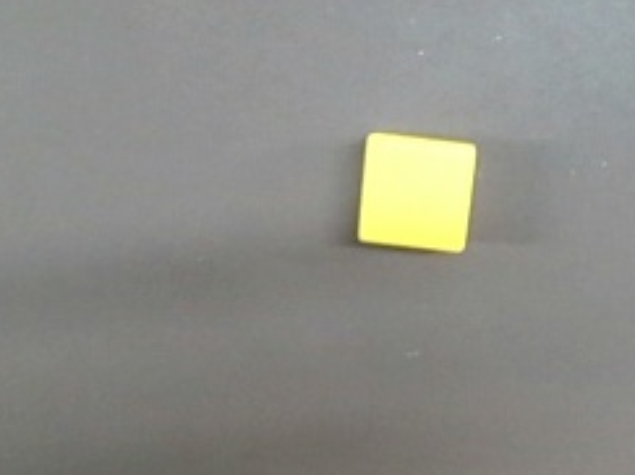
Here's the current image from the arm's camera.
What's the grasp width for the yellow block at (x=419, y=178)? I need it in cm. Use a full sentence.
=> The width of the yellow block at (x=419, y=178) is 5.0 centimetres.
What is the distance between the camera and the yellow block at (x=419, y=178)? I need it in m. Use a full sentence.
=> The z-distance from the camera to the yellow block at (x=419, y=178) is 0.476 metres.
